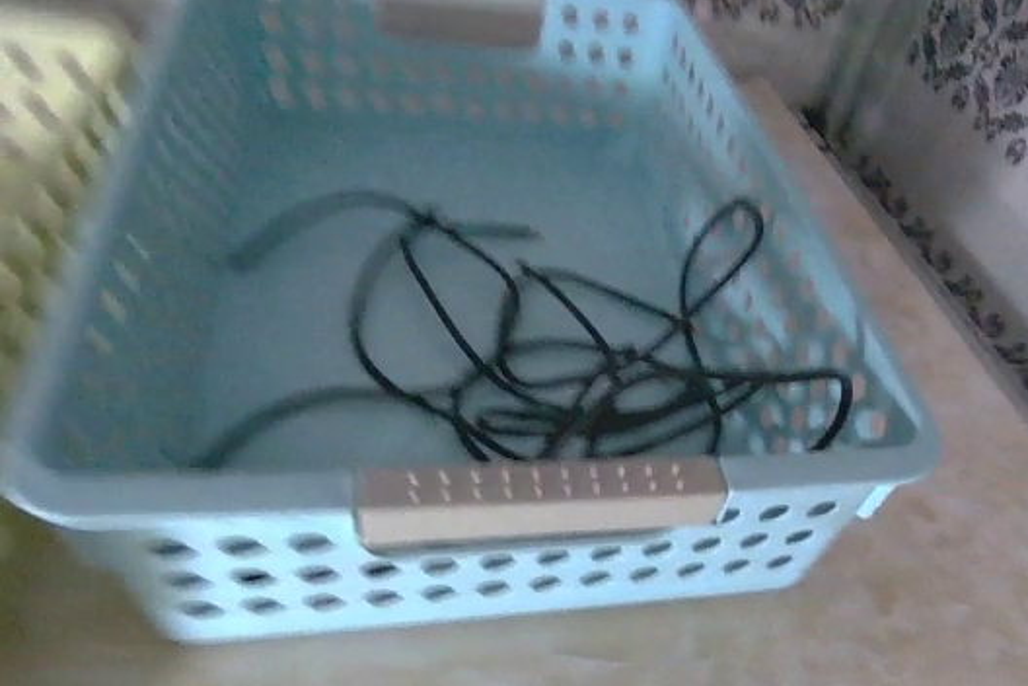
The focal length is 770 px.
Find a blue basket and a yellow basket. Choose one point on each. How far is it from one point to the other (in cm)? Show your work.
Blue basket: pixel (608, 133), depth ≈ 40.4 cm
Yellow basket: pixel (63, 61), depth ≈ 24.4 cm
Difference across the image ≈ 17.7 cm
Depth difference = 40.4 - 24.4 = 16.0 cm
Straight-line distance = √(difference across the image² + depth difference²) = √(17.7² + 16.0²) = 23.9 cm
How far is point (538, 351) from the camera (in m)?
0.305
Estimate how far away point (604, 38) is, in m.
0.369
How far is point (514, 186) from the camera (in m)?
0.376
